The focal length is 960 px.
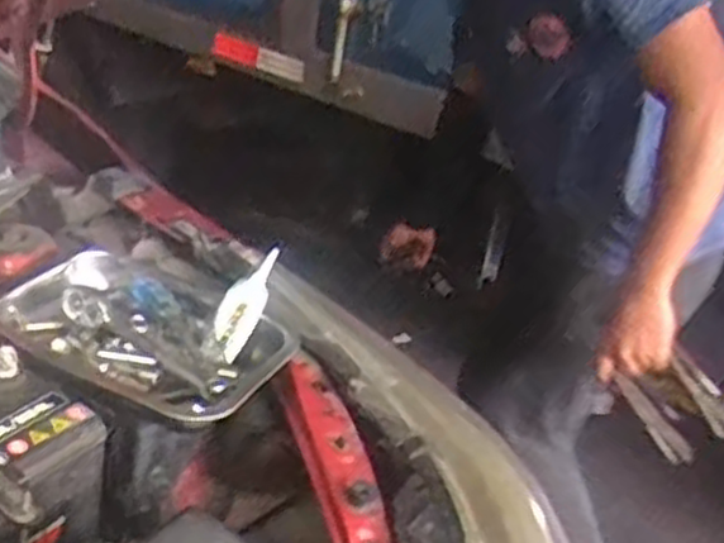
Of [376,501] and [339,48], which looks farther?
[339,48]

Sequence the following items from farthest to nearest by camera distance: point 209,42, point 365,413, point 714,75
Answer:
point 209,42 > point 714,75 > point 365,413

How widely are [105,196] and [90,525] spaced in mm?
376

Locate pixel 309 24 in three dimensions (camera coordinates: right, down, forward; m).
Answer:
(-0.148, -0.683, 2.689)

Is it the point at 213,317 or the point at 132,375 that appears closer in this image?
the point at 132,375

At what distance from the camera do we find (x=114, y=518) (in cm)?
85.2

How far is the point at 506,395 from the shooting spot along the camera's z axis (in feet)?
5.624

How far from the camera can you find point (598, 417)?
5.180ft

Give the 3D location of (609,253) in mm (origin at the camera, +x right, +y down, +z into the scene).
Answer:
(376, -26, 1535)

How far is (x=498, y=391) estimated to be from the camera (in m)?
1.752

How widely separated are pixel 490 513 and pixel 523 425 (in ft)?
3.059

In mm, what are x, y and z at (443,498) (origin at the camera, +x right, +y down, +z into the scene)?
(68, 190, 816)

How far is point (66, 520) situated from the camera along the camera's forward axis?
0.782 m

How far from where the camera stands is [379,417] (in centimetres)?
86.6

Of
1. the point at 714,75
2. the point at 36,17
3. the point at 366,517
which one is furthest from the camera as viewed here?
the point at 714,75

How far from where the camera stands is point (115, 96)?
274.1 centimetres

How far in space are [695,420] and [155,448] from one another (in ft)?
3.059

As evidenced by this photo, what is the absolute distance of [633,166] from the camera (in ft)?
4.714

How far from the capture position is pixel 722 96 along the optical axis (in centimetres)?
129.1

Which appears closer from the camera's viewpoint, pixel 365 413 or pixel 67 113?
pixel 365 413

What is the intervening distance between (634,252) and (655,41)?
0.322m

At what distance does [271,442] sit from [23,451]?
0.376 meters

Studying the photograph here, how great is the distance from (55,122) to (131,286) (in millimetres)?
279
